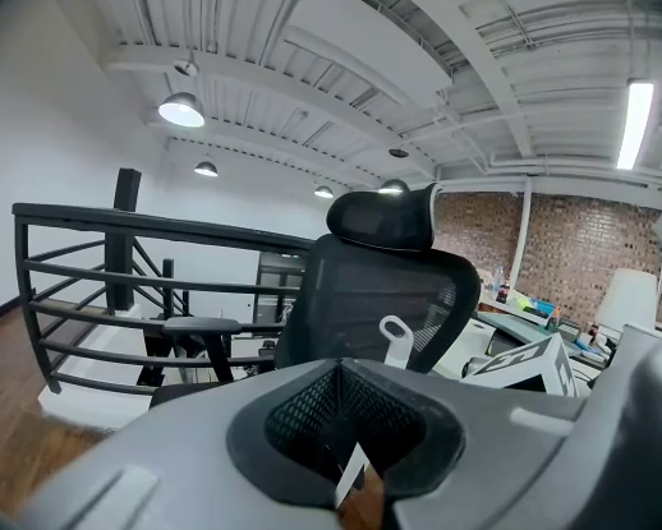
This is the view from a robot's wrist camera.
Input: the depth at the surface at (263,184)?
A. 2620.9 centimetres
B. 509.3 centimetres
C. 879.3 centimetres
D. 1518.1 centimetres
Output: B. 509.3 centimetres
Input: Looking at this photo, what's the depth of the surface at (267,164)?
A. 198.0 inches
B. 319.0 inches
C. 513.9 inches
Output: A. 198.0 inches
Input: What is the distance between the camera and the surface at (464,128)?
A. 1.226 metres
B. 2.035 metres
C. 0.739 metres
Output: B. 2.035 metres
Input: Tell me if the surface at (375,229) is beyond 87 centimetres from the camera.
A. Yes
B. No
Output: B. No
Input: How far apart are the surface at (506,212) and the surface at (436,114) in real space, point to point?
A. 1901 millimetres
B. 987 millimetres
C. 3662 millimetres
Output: A. 1901 millimetres
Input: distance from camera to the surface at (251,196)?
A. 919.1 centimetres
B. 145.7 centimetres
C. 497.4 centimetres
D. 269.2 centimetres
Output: C. 497.4 centimetres
